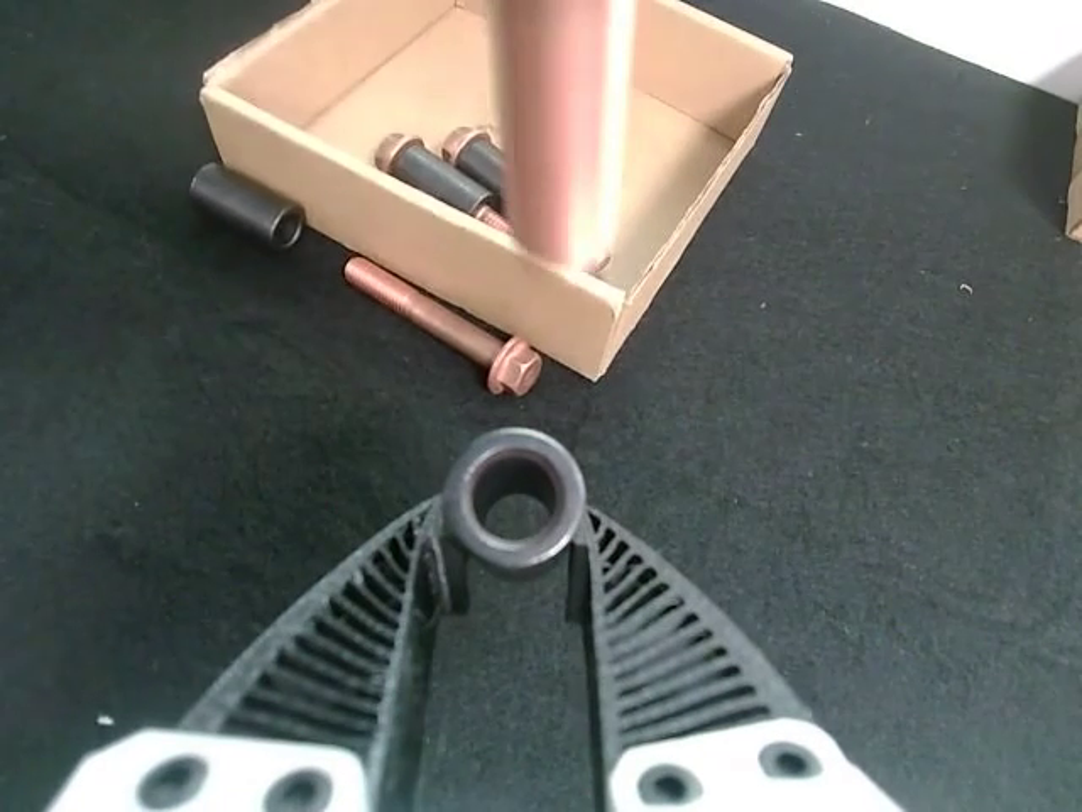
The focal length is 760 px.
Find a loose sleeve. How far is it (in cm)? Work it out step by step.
Position in the image: (245, 203)
Edge pixels: (235, 226), (259, 185)
Apparent size = sqrt((259 - 235)^2 + (226 - 185)^2) = 48 px
Physical size ≈ 1.6 cm
Distance = focal length * physical size / apparent size = 760 * 1.6 / 48 = 25.3 cm
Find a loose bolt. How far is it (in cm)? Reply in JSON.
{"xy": [440, 317], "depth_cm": 24.9}
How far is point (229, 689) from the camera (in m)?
0.085
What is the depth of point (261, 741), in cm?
7.6
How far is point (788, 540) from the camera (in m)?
0.235
